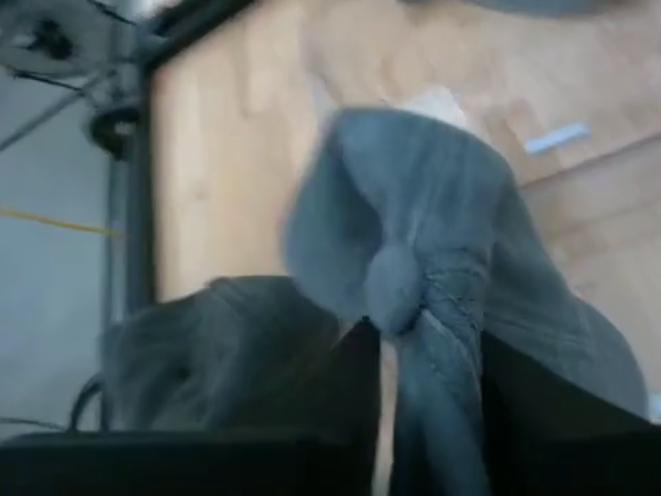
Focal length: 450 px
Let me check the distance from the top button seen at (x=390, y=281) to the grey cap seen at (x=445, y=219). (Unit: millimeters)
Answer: 22
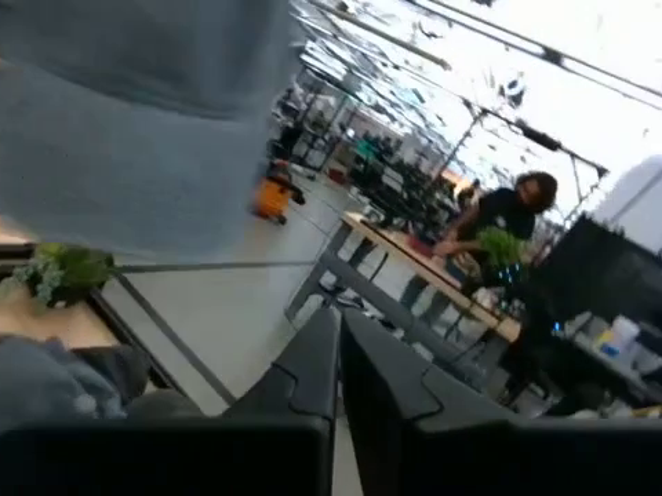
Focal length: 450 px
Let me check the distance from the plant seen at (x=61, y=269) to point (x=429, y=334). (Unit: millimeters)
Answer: 2437
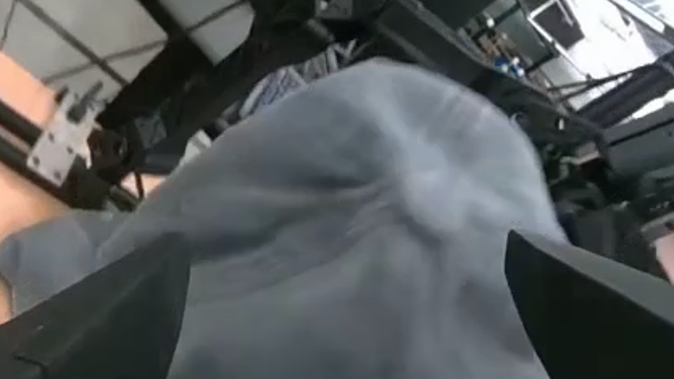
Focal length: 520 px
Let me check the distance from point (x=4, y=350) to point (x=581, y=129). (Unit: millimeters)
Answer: 414
